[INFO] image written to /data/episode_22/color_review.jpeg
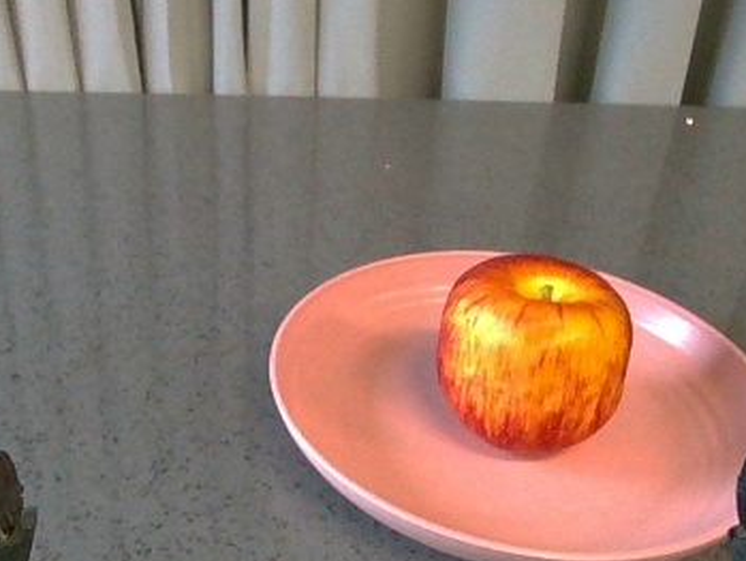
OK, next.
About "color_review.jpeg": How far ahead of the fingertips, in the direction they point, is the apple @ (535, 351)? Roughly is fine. About 16 centimetres
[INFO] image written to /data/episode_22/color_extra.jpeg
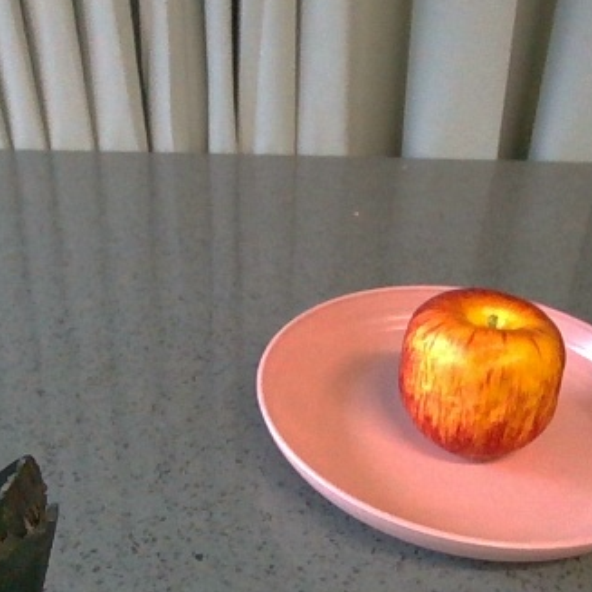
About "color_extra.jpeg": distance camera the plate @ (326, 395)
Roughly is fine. About 36 centimetres
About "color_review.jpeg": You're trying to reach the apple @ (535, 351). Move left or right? Right
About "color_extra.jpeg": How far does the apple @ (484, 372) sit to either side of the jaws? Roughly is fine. Right: 8 centimetres
